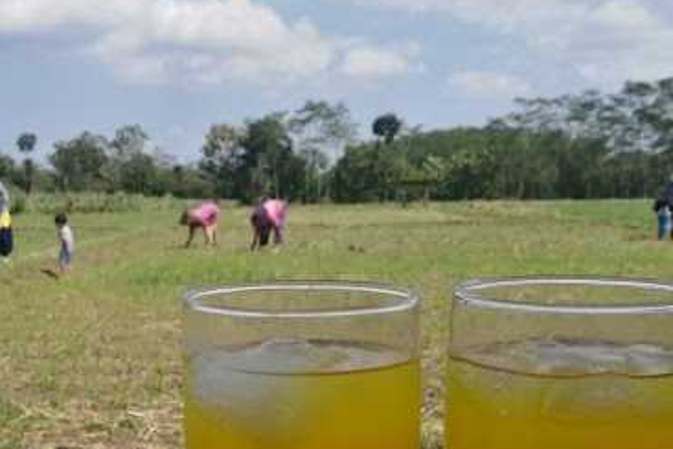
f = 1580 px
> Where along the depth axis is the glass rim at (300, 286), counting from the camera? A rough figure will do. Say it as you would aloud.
fifty-one centimetres
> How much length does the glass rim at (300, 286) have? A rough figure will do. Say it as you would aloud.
seven centimetres
